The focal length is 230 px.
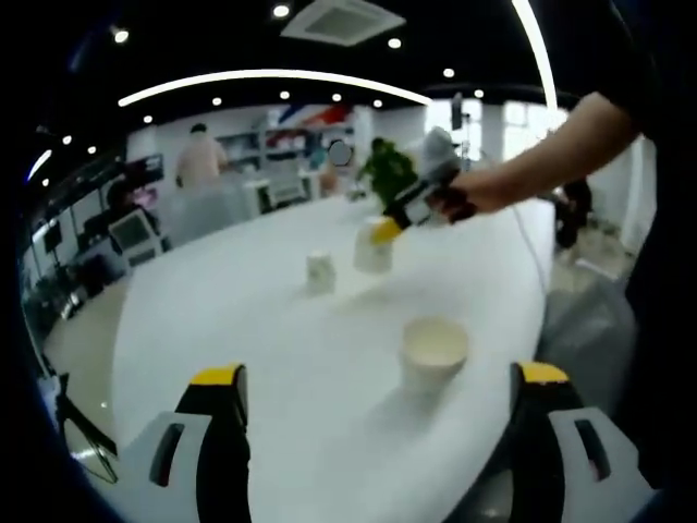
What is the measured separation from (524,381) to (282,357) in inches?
12.98

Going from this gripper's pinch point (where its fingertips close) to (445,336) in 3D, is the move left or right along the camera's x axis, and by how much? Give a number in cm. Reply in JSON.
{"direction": "right", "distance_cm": 7.7}

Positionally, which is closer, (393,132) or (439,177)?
(439,177)

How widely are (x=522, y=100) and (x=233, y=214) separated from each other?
583.5cm

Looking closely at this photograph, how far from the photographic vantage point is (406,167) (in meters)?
0.739

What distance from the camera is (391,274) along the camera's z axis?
20.92 inches

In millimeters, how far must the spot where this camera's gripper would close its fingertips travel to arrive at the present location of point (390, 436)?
168

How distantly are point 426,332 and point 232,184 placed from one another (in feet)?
3.792

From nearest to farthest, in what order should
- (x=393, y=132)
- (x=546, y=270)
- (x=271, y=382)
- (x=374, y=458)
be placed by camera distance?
1. (x=374, y=458)
2. (x=271, y=382)
3. (x=546, y=270)
4. (x=393, y=132)

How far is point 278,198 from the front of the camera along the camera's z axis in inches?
106.88

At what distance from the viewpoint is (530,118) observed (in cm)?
342.0

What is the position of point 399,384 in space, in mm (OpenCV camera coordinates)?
(35, 153, 279)

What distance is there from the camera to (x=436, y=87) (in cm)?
397.9

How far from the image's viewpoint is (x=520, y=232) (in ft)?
2.565

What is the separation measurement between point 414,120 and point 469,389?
644.3 cm

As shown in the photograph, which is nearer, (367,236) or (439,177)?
(439,177)

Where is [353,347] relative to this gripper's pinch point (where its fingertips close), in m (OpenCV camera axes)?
(-0.027, 0.071, 0.217)

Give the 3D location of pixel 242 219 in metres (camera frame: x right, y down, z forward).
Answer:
(-0.659, -0.245, 1.022)

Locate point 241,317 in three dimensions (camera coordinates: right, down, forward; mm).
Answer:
(-260, 98, 399)

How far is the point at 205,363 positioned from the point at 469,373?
1.368 ft

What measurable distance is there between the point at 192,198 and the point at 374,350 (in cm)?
108.3

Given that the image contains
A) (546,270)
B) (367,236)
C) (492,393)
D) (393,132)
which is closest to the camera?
(492,393)

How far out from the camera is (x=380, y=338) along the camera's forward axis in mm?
357

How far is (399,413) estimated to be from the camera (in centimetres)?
24.0

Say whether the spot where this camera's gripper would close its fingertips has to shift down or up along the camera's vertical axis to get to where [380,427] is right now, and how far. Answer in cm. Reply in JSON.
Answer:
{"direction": "down", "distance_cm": 13.5}

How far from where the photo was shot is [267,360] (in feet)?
1.026

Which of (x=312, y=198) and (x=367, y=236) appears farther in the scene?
(x=312, y=198)
